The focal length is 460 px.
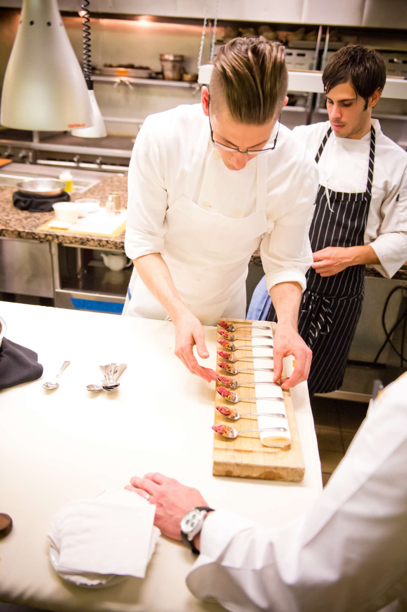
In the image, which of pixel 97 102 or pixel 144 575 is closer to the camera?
pixel 144 575

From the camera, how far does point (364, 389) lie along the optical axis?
8.90 feet

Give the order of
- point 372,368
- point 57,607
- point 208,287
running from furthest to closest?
point 372,368 > point 208,287 > point 57,607

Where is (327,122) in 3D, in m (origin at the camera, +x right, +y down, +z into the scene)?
(0.54, -0.81, 2.01)

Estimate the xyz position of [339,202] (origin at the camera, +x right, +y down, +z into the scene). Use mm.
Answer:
(574, -436, 1926)

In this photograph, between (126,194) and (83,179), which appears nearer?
(126,194)

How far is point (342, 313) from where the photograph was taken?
204 cm

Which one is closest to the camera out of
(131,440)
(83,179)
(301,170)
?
(131,440)

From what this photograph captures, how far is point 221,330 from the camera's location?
4.51 ft

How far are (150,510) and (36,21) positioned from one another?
1.70m

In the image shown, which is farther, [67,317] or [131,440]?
[67,317]

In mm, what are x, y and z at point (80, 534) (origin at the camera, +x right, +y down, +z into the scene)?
(-207, 385, 770)

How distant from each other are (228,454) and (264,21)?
4.20 m

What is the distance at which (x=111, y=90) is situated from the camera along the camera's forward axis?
16.3 ft

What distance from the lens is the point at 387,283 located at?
2.44 meters

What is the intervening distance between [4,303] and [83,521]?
953 mm

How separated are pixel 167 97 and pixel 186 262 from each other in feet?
13.0

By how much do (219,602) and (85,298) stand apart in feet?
6.40

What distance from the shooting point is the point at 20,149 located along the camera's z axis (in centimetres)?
469

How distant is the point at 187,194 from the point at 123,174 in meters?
3.37

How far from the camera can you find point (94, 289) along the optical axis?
8.34 ft

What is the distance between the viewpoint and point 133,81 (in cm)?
454

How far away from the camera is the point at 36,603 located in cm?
73
